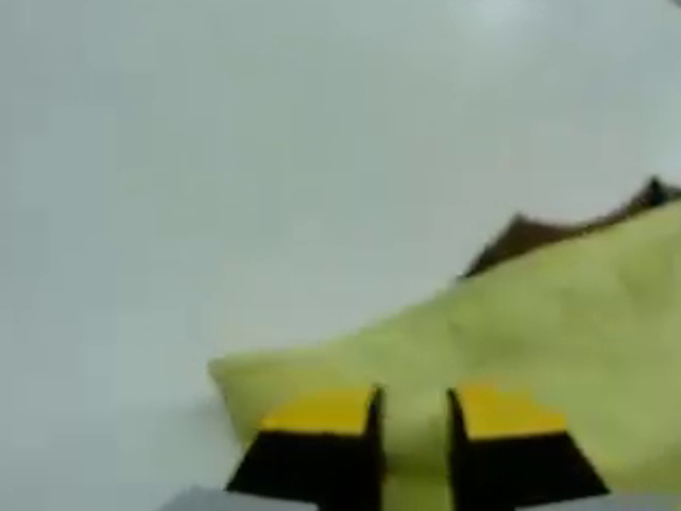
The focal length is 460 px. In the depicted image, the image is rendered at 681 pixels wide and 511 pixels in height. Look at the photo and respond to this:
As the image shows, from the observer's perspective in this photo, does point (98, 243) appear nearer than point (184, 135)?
Yes

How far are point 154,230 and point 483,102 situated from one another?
0.624ft

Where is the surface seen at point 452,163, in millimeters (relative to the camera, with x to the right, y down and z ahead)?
(53, -43, 211)

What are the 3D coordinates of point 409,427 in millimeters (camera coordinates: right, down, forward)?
(19, 50, 127)

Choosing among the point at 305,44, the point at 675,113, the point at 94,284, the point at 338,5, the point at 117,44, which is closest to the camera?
the point at 94,284

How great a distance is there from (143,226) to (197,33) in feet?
0.436

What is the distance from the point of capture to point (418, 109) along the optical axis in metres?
0.229

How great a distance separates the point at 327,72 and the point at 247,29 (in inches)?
2.34

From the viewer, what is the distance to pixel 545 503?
6.5 cm

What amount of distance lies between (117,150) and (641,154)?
30.8 centimetres

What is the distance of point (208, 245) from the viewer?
0.531ft

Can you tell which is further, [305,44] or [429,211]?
[305,44]

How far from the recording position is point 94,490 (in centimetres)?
10.8

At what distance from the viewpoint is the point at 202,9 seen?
0.245m

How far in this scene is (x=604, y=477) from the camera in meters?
0.125

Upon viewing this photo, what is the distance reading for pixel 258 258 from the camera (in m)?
0.163

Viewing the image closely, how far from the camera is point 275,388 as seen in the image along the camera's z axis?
0.419ft
